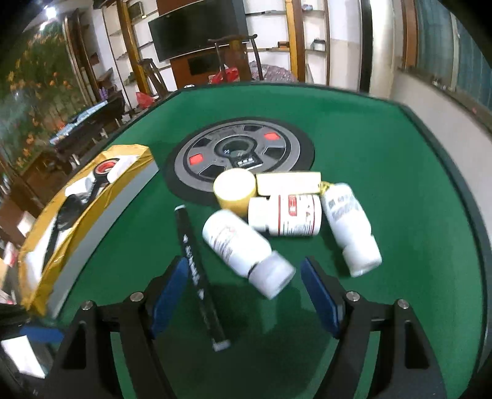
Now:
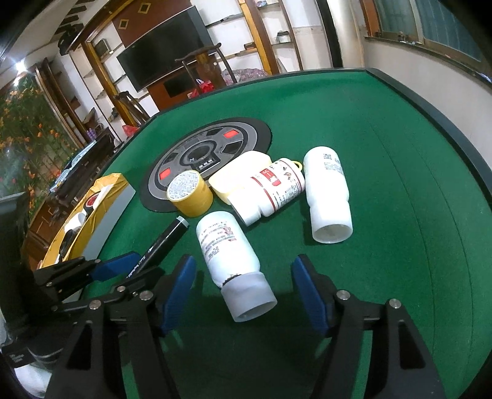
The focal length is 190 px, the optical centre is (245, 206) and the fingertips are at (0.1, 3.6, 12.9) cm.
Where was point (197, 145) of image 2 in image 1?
[234, 138]
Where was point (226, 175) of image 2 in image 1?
[277, 184]
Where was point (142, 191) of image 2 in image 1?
[167, 171]
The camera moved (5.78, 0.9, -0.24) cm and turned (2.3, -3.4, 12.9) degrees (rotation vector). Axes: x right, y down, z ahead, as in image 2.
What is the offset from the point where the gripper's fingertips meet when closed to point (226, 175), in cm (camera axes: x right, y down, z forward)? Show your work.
Same point in image 1: (277, 184)
Lens distortion: small
Without the rotation = (277, 184) rotated by (-2.3, 3.4, -12.9) degrees = (284, 184)
Disparity in x = 284 - 226 = 58 px
Pixels from centre = 284 - 245 = 39 px
Depth = (focal length * move right - pixels from centre * move ahead) / disparity = (190 * 5.78 - 39 * (-0.24)) / 58 = (1098.2 - (-9.36)) / 58 = 1107.56 / 58 = 19.1 cm
Right of the camera = (x - centre x) * depth / focal length = (226 - 245) * 19.1 / 190 = -1.9 cm
Down from the camera = (y - centre y) * depth / focal length = (175 - 206) * 19.1 / 190 = -3.1 cm
From the fingertips = (right, down, depth) - fingertips = (-1.9, -3.1, 19.1) - (0.1, 3.6, 12.9) = (-2.0, -6.7, 6.2) cm
Between the fingers? no
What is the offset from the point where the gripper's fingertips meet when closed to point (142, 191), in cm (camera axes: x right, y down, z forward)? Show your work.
Same point in image 1: (167, 171)
Lens distortion: too large to triangulate
Depth ~ 27.3 cm
Right of the camera ~ -16.6 cm
Down from the camera ~ -2.4 cm
From the fingertips = (right, down, depth) - fingertips = (-16.6, -2.4, 27.3) - (0.1, 3.6, 12.9) = (-16.7, -6.0, 14.4) cm
Between the fingers? no
